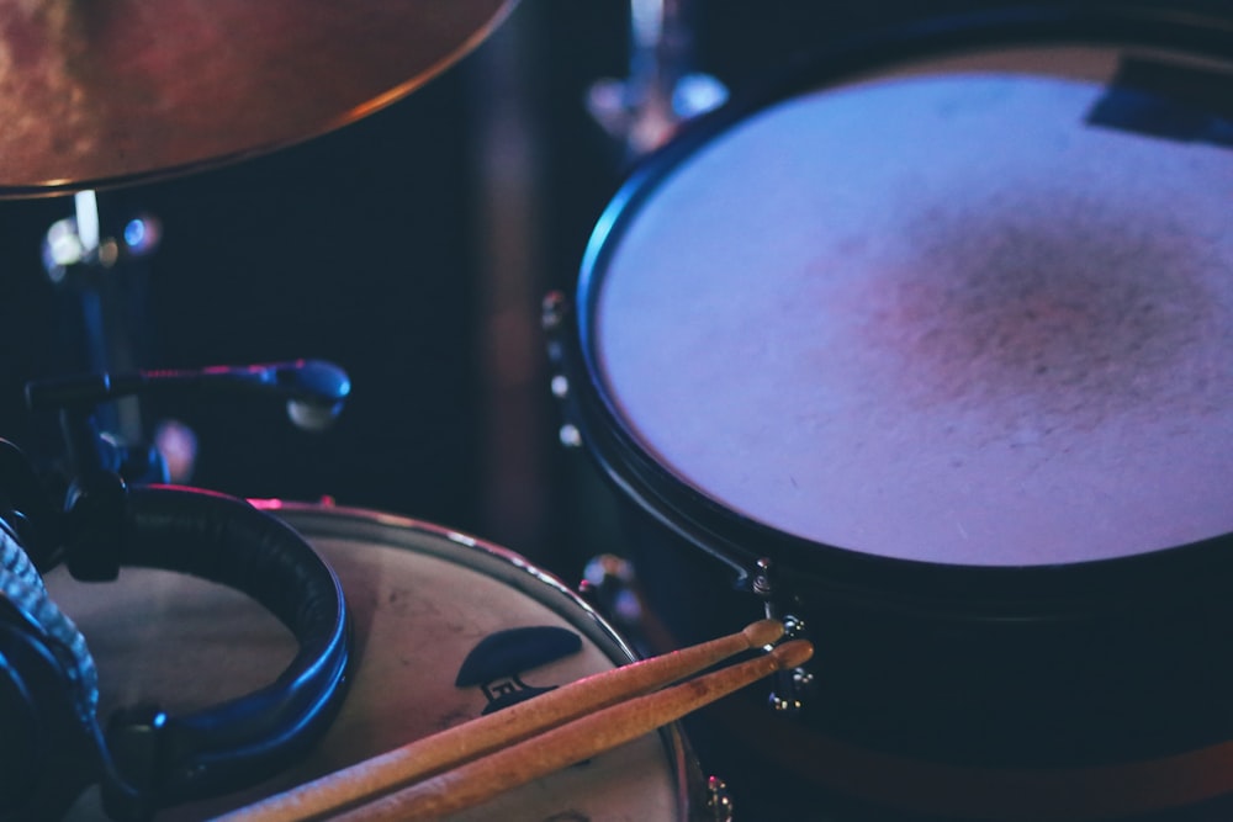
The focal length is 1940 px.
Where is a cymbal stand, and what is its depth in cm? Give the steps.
Position in the image: (104, 296)
Endpoints: (89, 190), (128, 441)
Size in pixels = sqrt((128 - 89)**2 + (441 - 190)**2) = 254 px
Actual size ~ 13.5 cm
Distance = focal length * actual size / size in pixels = 1940 * 13.5 / 254 = 103.1 cm
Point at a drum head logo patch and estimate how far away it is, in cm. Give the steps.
Position in the image: (514, 661)
Endpoints: (458, 687), (573, 632)
Size in pixels = sqrt((573 - 458)**2 + (687 - 632)**2) = 127 px
Actual size ~ 4.8 cm
Distance = focal length * actual size / size in pixels = 1940 * 4.8 / 127 = 73.3 cm
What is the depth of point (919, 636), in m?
0.69
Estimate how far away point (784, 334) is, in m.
0.82
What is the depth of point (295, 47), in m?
0.81
